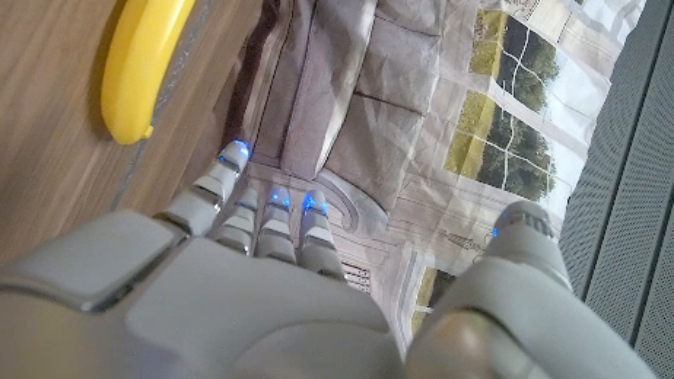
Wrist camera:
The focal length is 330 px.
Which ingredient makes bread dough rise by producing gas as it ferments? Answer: Yeast
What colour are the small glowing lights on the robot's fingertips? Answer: Blue
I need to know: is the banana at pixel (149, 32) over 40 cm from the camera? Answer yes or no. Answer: no
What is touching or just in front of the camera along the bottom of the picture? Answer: A grey robotic hand
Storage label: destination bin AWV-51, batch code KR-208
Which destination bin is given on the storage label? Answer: AWV-51
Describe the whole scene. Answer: A grey robotic hand with glowing fingertips reaches over a creased, printed sheet of material showing a building-like picture with windows. A curved yellow object that looks like a banana lies on a brown wood-look surface at the upper left. A dark grey perforated panel runs along the right side.
